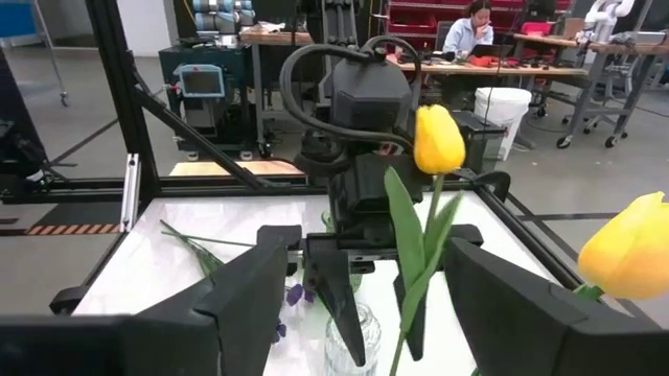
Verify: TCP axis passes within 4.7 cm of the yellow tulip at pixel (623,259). no
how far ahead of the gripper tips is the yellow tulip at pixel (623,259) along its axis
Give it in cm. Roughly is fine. About 2 cm, forward only.
